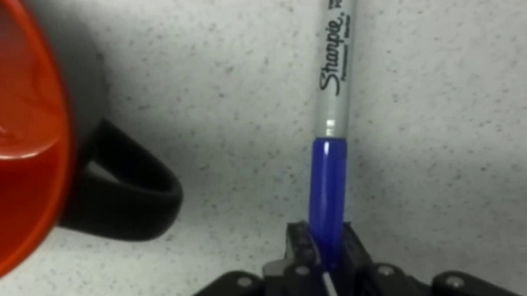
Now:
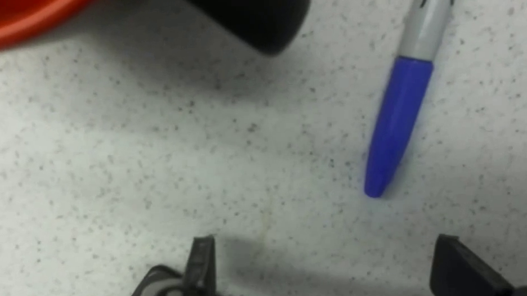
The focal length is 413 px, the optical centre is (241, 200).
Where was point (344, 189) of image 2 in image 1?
hidden
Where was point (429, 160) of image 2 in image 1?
hidden
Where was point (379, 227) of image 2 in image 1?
out of view
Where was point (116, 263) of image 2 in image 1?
out of view
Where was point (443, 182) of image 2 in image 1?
hidden
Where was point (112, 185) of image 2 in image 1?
[56, 292]
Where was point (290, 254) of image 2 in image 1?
out of view
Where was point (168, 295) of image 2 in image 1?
on the gripper
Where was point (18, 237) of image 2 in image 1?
out of view
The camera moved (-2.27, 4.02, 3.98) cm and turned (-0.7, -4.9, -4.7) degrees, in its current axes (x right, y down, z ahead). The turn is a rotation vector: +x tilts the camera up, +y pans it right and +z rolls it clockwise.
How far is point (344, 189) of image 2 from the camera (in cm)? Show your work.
In image 1: hidden, so can't triangulate
Depth by eye ≈ 16.5 cm
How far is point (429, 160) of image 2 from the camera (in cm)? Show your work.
In image 1: hidden, so can't triangulate
Depth by eye ≈ 16.0 cm
